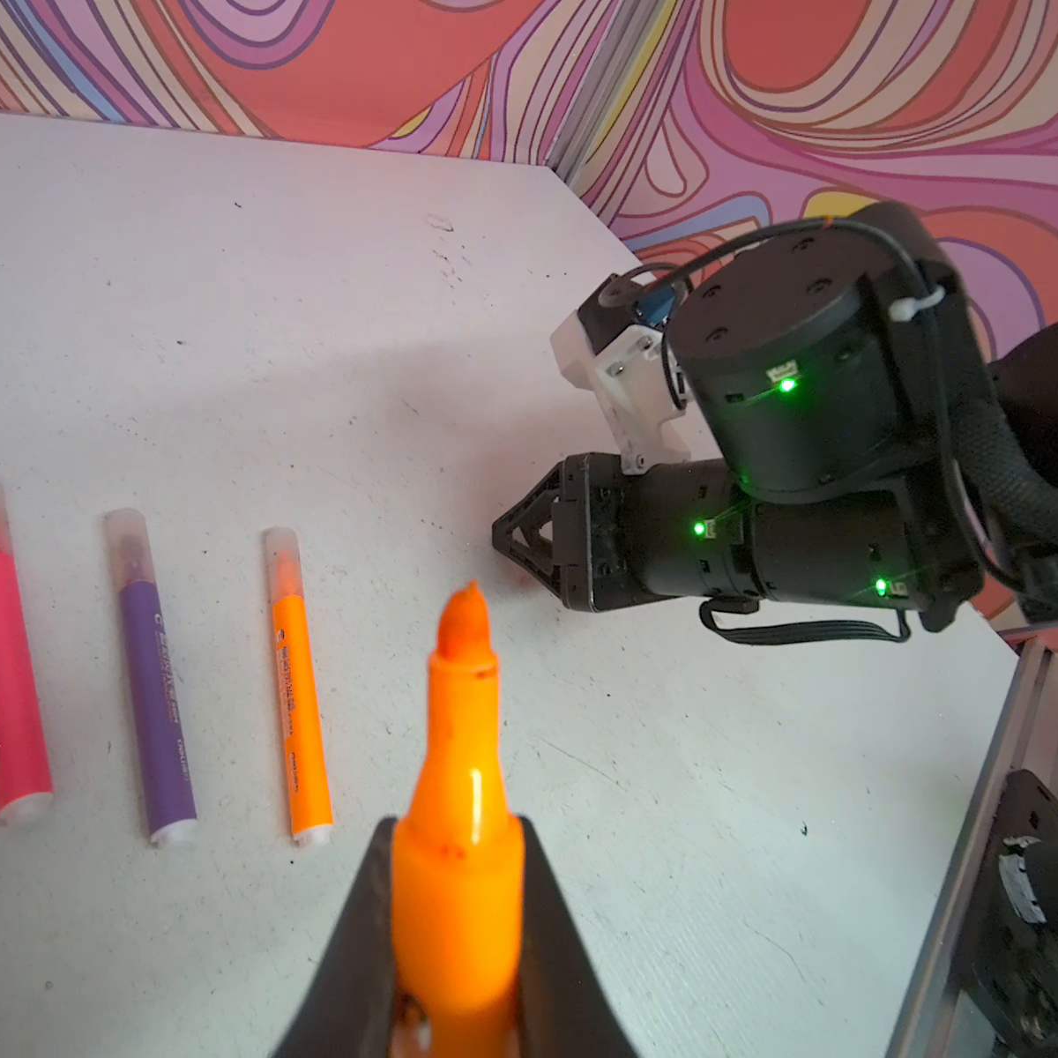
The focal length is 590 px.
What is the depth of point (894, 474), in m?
0.18
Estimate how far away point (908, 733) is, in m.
0.40
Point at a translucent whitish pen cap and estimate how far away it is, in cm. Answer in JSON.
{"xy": [127, 526], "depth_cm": 26.9}
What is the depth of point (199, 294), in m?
0.38
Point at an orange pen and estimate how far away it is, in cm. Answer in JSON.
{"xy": [456, 857], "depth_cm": 6.4}
